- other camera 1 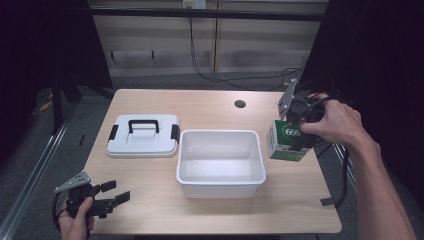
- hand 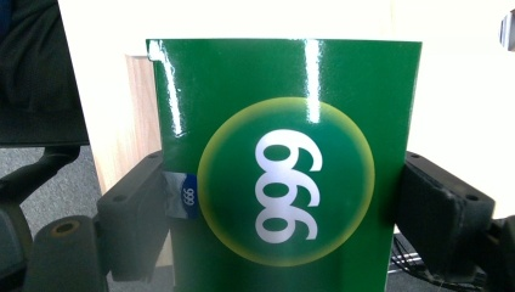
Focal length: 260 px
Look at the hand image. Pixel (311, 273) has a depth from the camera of 3.4 inches.
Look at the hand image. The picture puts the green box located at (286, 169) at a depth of 3.0 inches.
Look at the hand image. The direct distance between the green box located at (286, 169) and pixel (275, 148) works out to 0.3 inches.
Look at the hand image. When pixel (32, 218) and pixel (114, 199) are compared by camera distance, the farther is pixel (32, 218).
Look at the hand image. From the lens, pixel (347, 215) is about 3.2 inches away.
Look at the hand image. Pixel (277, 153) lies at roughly 3.0 inches from the camera.
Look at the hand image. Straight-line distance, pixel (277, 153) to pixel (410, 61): 1.8 inches.
